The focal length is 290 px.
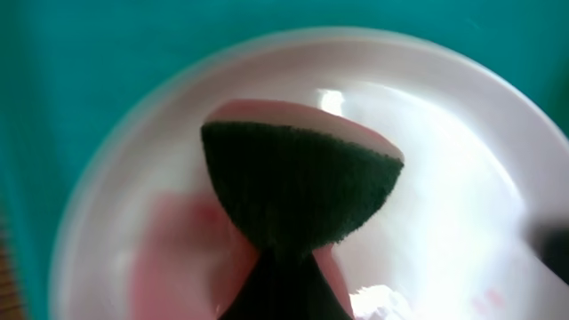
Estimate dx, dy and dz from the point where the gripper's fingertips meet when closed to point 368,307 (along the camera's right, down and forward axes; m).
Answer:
(0.035, 0.026, 0.021)

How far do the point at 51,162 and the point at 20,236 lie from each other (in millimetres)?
35

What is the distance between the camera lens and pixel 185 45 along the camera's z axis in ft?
0.349

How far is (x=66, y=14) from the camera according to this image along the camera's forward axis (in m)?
0.104

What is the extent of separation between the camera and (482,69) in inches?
4.24

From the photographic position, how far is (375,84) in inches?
4.14

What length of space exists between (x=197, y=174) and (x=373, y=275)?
0.259ft

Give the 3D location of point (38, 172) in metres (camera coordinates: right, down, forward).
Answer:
(-0.090, 0.004, 0.104)

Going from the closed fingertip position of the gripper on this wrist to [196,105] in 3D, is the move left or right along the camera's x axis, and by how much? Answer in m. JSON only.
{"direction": "left", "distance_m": 0.031}

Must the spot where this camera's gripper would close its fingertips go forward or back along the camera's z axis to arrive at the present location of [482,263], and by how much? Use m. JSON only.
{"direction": "forward", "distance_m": 0.019}

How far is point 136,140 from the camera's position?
10.4cm

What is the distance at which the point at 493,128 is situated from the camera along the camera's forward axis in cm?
10.8

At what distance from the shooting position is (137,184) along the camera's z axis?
106 mm

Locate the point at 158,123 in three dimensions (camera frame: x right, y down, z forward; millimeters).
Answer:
(-46, -14, 104)

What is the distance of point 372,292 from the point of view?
0.379 feet

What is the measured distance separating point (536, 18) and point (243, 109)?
4.50 inches

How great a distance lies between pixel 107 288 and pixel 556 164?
6.92 inches

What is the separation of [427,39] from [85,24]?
127 mm

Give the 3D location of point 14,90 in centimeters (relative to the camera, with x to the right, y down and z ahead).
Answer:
(-9.4, -2.4, 9.9)

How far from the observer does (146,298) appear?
110 millimetres

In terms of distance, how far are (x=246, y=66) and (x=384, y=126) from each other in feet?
0.180

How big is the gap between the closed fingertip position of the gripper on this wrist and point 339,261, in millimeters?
29
